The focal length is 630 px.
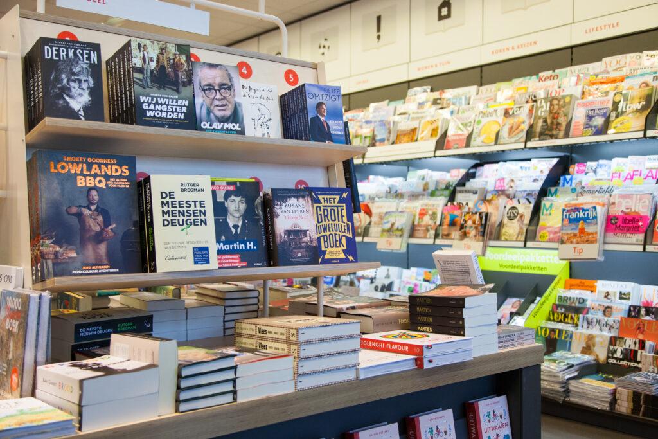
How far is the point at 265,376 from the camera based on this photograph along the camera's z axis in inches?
70.7

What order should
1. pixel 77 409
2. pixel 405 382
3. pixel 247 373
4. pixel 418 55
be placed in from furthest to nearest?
1. pixel 418 55
2. pixel 405 382
3. pixel 247 373
4. pixel 77 409

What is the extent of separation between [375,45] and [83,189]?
173 inches

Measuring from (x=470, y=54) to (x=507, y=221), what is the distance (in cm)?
191

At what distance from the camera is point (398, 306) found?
2.70 metres

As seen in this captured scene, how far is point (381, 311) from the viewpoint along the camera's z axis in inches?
99.5

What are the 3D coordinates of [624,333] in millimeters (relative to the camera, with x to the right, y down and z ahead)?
(1526, 587, 3240)

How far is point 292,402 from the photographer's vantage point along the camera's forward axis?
1.85 metres

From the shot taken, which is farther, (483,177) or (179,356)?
(483,177)

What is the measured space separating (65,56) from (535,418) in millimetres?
2256

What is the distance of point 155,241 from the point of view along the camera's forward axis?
73.4 inches

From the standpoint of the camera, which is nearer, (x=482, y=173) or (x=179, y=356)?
(x=179, y=356)

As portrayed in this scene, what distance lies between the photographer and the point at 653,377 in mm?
3051

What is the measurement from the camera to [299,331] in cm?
188

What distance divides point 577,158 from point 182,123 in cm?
267

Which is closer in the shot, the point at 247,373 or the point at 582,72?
the point at 247,373

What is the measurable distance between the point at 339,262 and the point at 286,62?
897mm

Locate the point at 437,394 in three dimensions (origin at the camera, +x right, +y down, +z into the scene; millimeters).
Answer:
(431, 696, 2500)

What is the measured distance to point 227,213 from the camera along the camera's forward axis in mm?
2090

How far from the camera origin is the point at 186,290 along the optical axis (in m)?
3.37

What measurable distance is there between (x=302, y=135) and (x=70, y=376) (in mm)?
1214

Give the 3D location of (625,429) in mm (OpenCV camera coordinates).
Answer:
(1461, 1035, 3096)

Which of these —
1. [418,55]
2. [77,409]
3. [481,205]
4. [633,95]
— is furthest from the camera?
[418,55]
